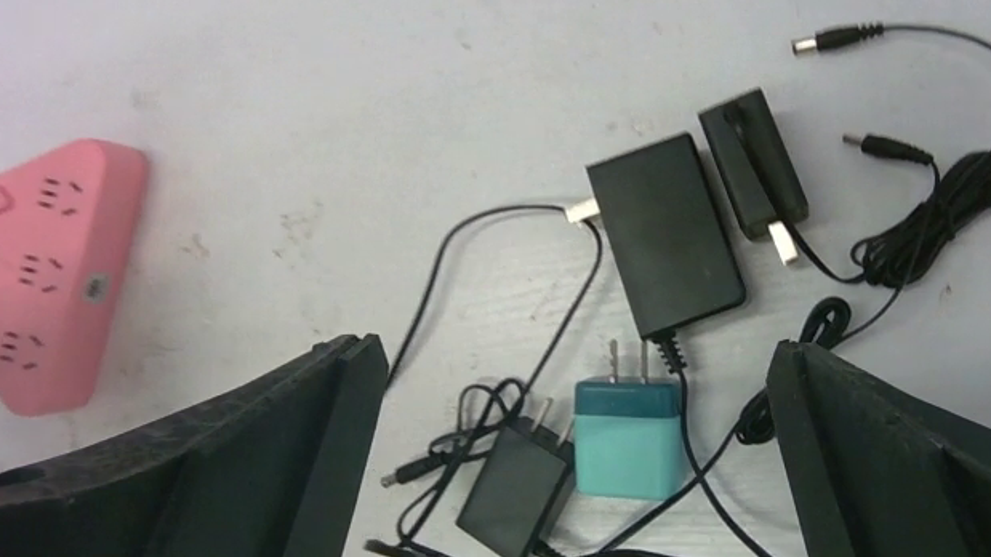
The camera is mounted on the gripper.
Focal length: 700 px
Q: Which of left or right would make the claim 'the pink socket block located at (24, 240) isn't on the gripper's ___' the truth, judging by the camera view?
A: right
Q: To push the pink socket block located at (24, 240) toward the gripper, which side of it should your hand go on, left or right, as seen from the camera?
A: left
